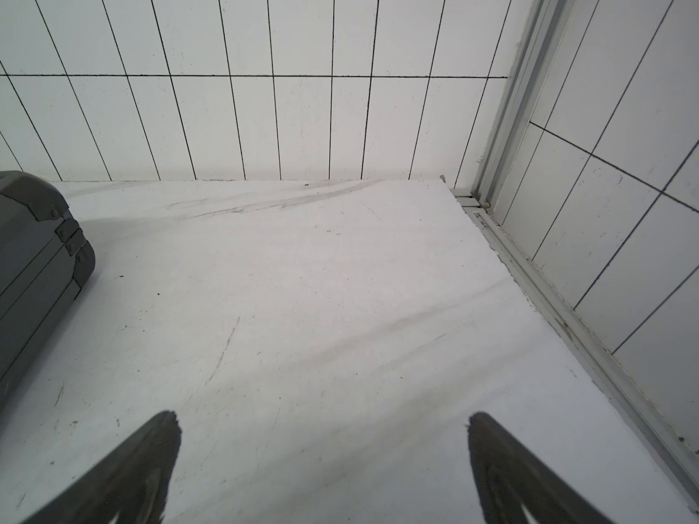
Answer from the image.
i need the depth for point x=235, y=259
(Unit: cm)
32.7cm

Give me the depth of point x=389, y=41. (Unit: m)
0.381m

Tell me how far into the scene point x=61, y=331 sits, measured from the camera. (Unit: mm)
233mm

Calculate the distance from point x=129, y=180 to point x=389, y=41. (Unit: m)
0.421m

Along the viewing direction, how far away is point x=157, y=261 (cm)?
31.7cm

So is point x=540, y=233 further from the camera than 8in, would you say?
yes

